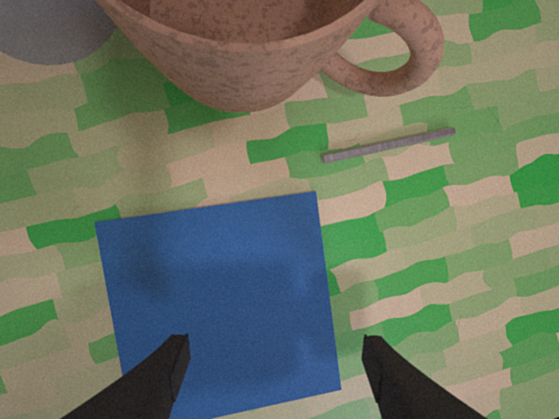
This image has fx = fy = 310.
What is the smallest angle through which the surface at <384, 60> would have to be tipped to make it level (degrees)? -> roughly 0°
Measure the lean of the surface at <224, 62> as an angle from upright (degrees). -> roughly 1°
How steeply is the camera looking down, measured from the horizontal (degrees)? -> roughly 82°
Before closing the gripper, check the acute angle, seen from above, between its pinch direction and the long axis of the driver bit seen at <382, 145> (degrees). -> roughly 13°
